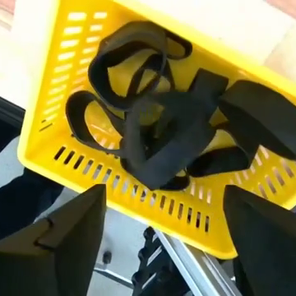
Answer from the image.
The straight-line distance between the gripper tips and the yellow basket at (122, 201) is 0.07m.
